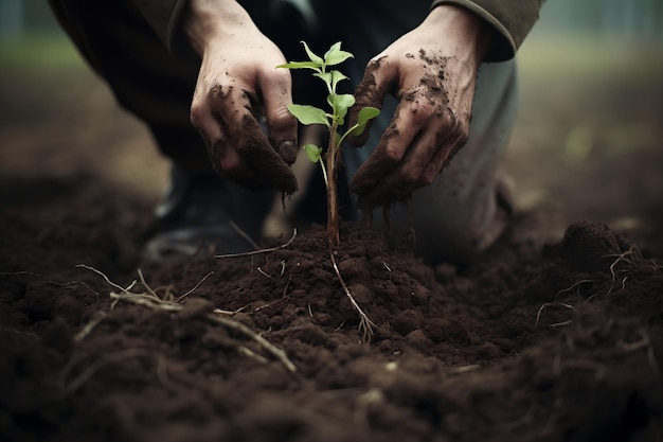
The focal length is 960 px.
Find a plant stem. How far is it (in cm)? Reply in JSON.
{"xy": [333, 188], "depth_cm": 77.7}
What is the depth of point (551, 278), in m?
0.853
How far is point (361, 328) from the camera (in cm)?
74.0
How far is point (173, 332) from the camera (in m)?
0.673
